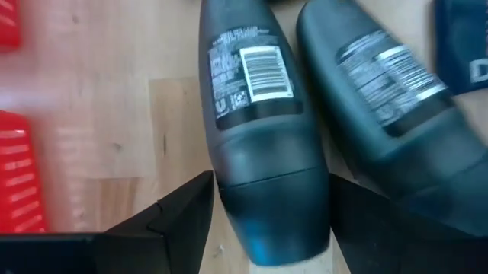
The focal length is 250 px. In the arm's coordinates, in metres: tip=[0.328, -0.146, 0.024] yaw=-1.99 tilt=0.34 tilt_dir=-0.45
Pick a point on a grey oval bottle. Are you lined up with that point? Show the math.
Grey oval bottle: at (262, 144)
Where the gripper would land: (268, 182)
Offset right in the image: about -0.004 m
Offset up in the image: about 0.017 m
Image right, in the arm's axes = (cos(yaw), sin(yaw)) = (cos(-1.99), sin(-1.99)) = (-0.407, -0.913)
Image up, in the arm's axes = (-sin(yaw), cos(yaw)) = (0.913, -0.407)
Move = offset right * image right + offset up * image up = -0.004 * (-0.407, -0.913) + 0.017 * (0.913, -0.407) = (0.017, -0.003) m
Goal = tip + move = (0.328, -0.146) + (0.017, -0.003) = (0.345, -0.149) m
Length of the move = sqrt(0.017^2 + (-0.003)^2) = 0.017 m
Lined up (within 0.02 m)? 0.017 < 0.02, so yes
